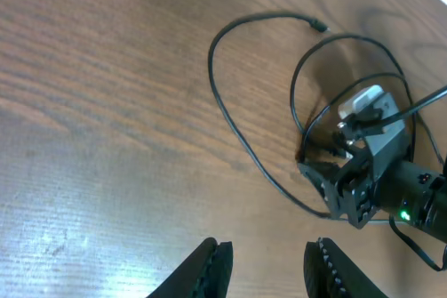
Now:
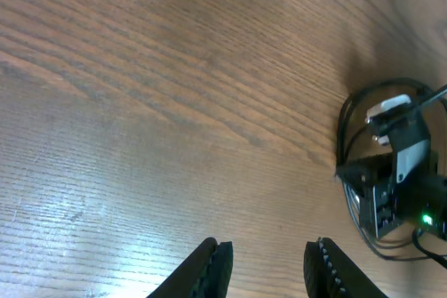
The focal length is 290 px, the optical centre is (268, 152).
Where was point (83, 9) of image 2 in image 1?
[64, 47]
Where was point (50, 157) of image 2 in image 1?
[30, 192]
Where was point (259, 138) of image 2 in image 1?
[242, 162]
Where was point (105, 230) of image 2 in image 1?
[88, 263]
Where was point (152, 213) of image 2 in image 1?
[136, 242]
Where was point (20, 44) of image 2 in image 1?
[0, 83]
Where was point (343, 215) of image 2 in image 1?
[328, 233]
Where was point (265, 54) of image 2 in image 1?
[243, 81]
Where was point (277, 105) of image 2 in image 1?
[258, 129]
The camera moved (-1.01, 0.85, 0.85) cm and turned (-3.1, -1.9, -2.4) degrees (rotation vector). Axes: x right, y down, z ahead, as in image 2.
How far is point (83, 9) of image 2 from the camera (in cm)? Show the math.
In image 1: (64, 47)
Lens distortion: small
Without the rotation = (64, 47) rotated by (3.1, 1.9, 2.4) degrees = (79, 23)
Parallax in y = 23 - 9 = 14 px
Pixels from centre = 23 - 152 = -129 px
Depth = (focal length * move down - pixels from centre * move ahead) / parallax = (290 * 0.85 - (-129) * 0.85) / 14 = (246.5 - (-109.65)) / 14 = 356.15 / 14 = 25.4 cm
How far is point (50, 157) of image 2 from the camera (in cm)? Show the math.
In image 1: (30, 192)
Lens distortion: small
Without the rotation = (30, 192) rotated by (3.1, 1.9, 2.4) degrees = (46, 166)
Parallax in y = 166 - 157 = 9 px, too small to triangulate
Depth ≈ 25.2 cm
